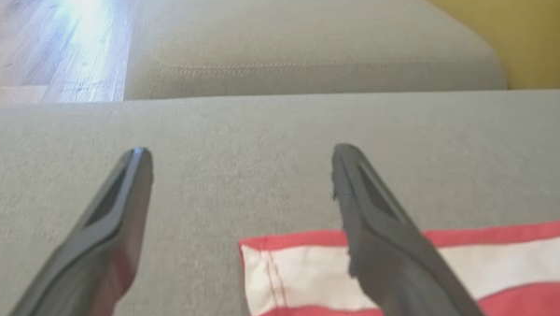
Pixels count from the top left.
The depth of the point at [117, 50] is 143 cm.
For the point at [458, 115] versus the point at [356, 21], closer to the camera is the point at [458, 115].
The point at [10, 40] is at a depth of 143 cm.
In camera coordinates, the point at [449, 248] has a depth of 26 cm.
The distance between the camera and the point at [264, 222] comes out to 29 cm.
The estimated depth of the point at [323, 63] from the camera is 62 cm.
